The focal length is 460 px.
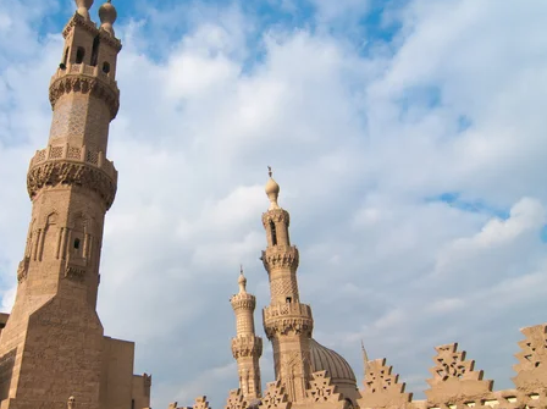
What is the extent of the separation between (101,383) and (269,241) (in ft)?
46.4

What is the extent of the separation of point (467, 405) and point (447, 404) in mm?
307

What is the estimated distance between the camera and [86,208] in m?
20.0

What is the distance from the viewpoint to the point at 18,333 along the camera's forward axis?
16.2m

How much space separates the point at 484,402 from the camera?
21.1ft

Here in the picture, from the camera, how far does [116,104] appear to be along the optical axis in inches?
945

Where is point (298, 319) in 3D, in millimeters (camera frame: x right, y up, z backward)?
(1470, -6824, -26824)

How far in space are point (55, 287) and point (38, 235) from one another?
258 cm

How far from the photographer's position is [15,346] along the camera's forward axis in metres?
16.1

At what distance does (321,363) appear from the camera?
31114 millimetres

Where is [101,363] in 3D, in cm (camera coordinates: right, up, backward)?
(-685, -634, -1773)

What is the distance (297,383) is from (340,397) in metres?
18.2

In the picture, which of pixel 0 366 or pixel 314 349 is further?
pixel 314 349

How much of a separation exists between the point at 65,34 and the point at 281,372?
881 inches

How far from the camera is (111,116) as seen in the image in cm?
2413

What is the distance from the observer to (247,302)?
112 feet

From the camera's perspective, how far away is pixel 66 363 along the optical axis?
1619cm

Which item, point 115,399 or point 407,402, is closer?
point 407,402

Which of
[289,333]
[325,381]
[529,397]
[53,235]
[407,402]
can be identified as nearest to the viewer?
[529,397]

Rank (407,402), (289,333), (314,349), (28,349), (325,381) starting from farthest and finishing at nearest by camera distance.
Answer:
1. (314,349)
2. (289,333)
3. (28,349)
4. (325,381)
5. (407,402)

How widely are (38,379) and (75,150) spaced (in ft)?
32.4

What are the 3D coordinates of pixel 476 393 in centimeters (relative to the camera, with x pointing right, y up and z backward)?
(290, -271, -647)

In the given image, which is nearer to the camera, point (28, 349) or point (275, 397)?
point (275, 397)
